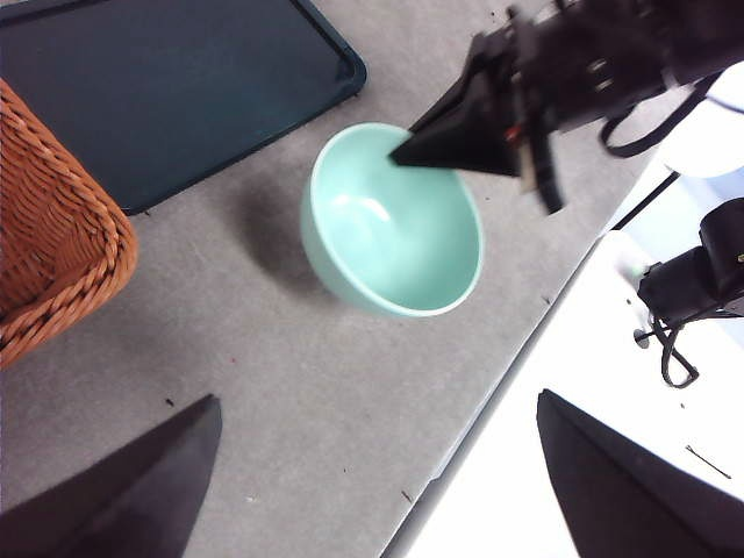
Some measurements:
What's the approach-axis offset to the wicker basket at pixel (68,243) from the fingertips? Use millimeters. 162 mm from the fingertips.
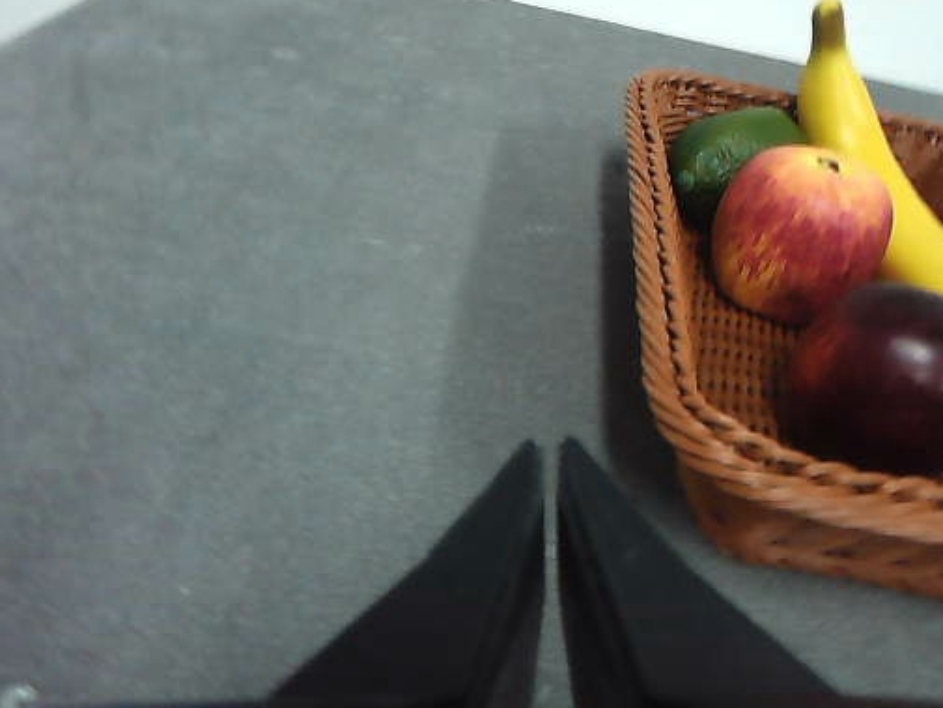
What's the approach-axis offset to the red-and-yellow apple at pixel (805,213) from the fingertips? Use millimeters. 208 mm from the fingertips.
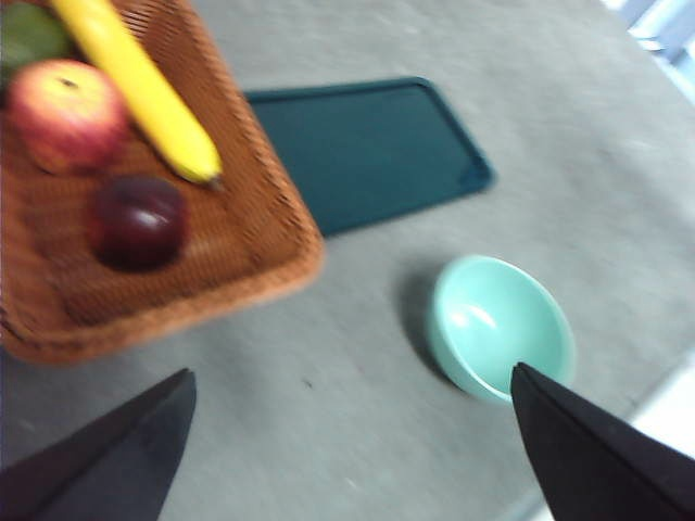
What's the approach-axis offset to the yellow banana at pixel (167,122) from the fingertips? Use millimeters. 270 mm from the fingertips.
